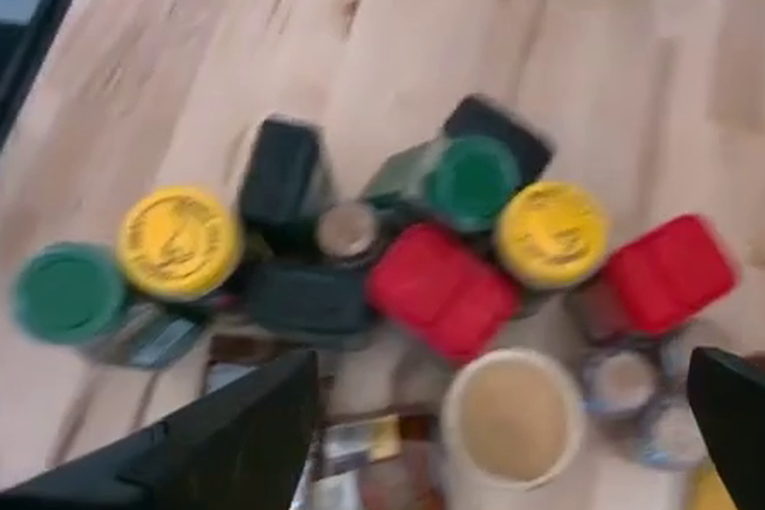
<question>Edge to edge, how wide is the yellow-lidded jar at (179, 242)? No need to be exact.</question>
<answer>5 cm.</answer>
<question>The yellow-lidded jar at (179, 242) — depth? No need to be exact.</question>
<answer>24 cm.</answer>
